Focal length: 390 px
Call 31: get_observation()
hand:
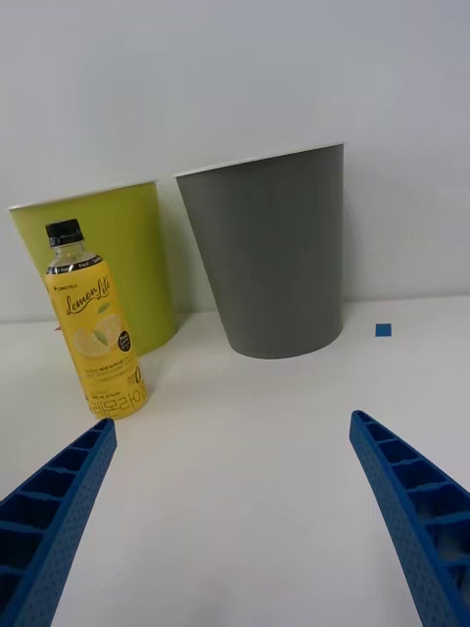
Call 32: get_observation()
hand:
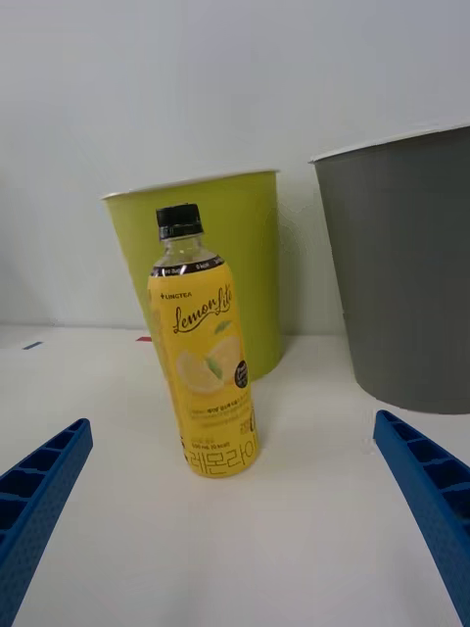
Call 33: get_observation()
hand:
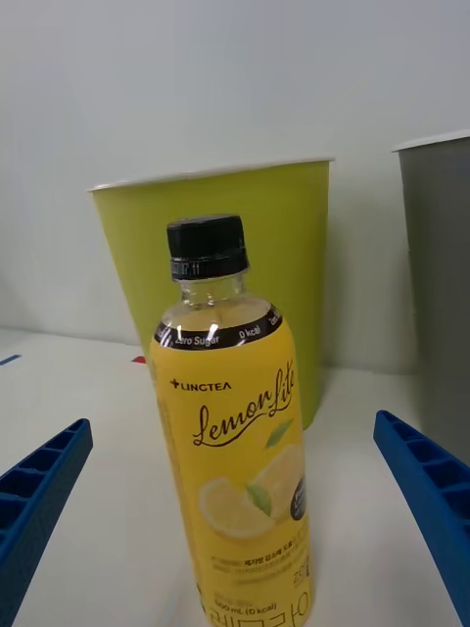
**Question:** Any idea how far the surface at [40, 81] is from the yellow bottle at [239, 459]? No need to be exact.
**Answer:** 0.55 meters

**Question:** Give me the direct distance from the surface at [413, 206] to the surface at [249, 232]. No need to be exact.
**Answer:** 0.10 meters

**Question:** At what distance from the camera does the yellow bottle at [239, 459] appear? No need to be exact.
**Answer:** 0.15 meters

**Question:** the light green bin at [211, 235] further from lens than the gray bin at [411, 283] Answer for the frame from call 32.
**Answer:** Yes

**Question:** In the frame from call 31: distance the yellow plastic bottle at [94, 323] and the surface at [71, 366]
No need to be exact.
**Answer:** 0.23 meters

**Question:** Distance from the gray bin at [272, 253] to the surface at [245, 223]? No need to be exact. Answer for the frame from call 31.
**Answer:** 0.04 meters

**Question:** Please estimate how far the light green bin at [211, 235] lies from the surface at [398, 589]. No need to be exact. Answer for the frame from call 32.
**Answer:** 0.30 meters

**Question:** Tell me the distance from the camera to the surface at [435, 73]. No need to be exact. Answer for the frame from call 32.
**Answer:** 0.39 meters

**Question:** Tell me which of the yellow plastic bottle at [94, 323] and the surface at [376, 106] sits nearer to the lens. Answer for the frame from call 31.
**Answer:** The yellow plastic bottle at [94, 323]

